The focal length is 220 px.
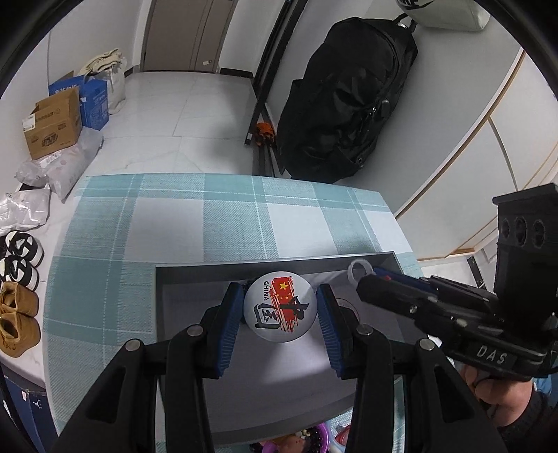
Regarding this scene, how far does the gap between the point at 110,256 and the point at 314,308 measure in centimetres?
17.0

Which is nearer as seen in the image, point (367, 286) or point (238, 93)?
point (367, 286)

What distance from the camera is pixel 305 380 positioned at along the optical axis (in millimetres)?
141

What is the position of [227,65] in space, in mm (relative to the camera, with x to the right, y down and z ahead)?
(-525, -1768, 1640)

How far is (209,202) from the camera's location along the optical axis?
0.215m

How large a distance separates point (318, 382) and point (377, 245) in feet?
0.612

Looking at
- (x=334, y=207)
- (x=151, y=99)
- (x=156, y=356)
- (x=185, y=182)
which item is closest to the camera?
(x=156, y=356)

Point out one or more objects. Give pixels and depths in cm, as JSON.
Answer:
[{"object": "round white badge", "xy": [280, 306], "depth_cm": 11.5}, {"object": "black backpack", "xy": [345, 101], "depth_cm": 32.7}, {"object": "teal-and-white checked tablecloth", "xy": [227, 223], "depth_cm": 20.8}, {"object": "grey tray", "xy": [195, 275], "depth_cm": 11.9}]

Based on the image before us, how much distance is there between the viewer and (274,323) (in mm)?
111

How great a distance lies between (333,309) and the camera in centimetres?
9.2

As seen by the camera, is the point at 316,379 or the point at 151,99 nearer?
the point at 316,379

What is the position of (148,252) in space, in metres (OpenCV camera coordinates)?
(-0.112, 0.013, 0.162)

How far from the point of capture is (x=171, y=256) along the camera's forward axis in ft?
0.554

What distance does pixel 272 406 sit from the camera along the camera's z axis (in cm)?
12.3

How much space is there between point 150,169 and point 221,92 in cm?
107.9

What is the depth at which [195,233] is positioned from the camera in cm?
19.0

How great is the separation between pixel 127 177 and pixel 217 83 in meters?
1.901

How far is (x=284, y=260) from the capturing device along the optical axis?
12.9 cm
